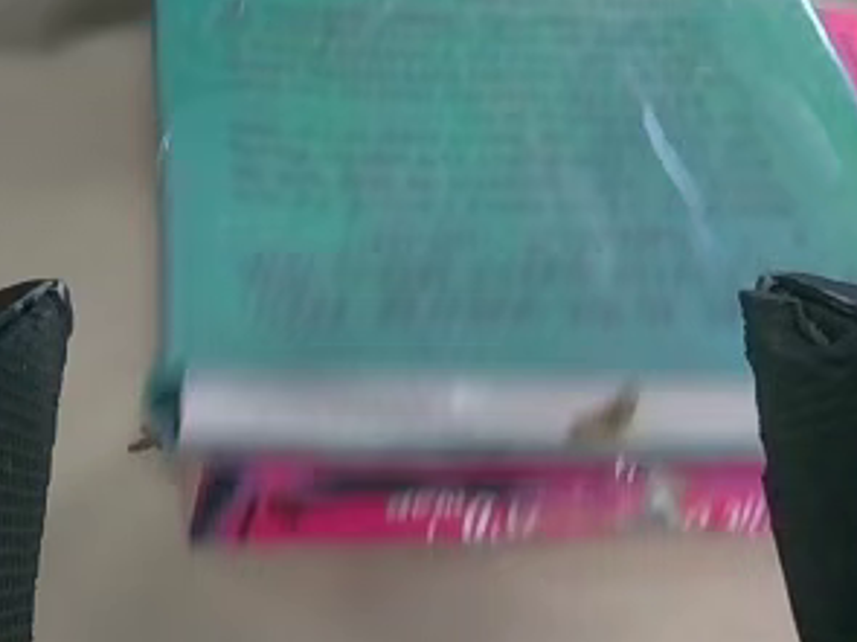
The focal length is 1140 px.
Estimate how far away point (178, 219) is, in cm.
20.3
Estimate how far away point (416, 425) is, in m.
0.186
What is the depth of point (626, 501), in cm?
21.3
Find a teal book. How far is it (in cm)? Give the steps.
Location: (509, 103)
Edge pixels: (159, 64), (842, 70)
Size in the image = √((842 − 159)² + (70 − 64)²) = 683 px
Real size ≈ 14.9 cm
Depth = focal length × real size / size in the image = 1140 × 14.9 / 683 = 24.9 cm
